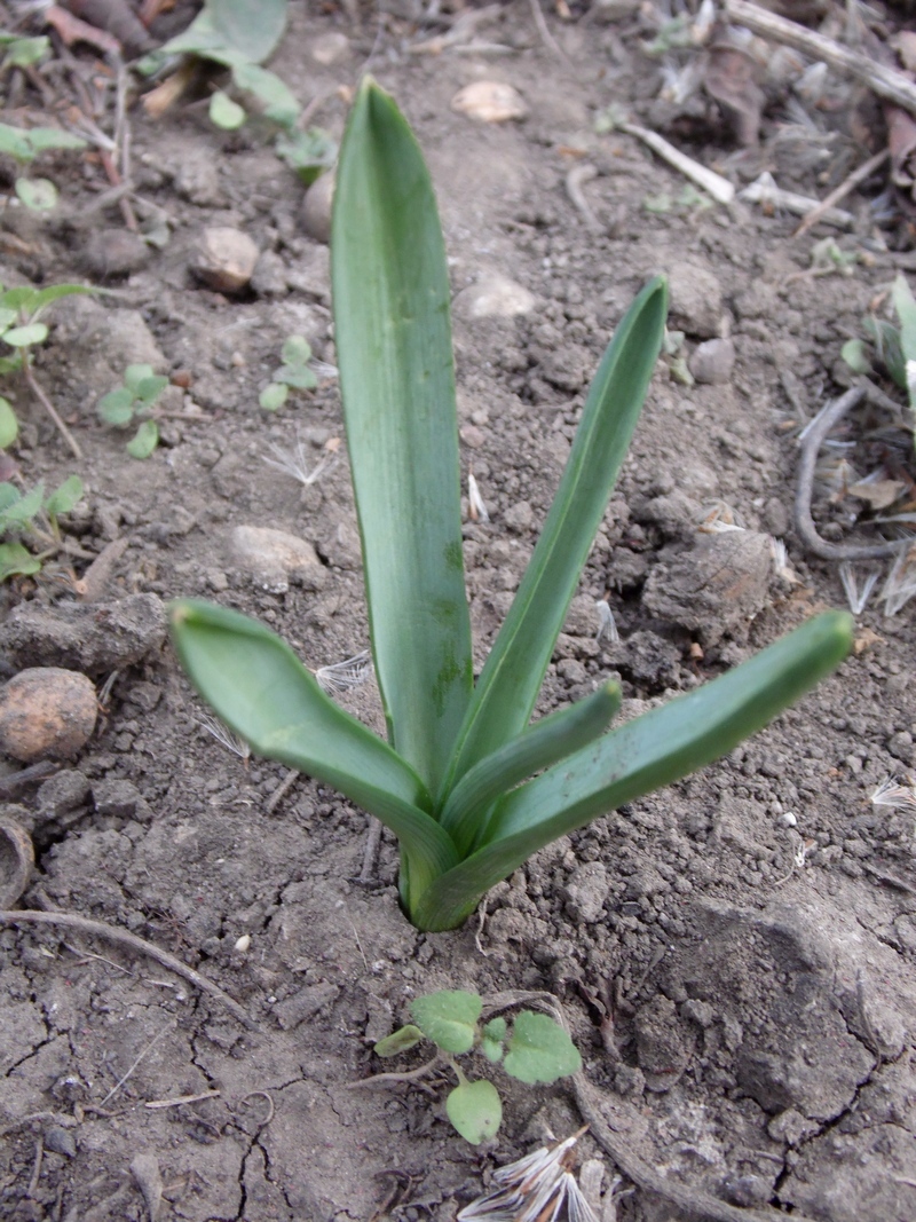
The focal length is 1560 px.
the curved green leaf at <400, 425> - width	0.017 m
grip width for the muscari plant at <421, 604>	0.105 m
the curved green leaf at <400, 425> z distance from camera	0.256 m
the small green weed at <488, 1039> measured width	0.030 m
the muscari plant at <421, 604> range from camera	0.258 m
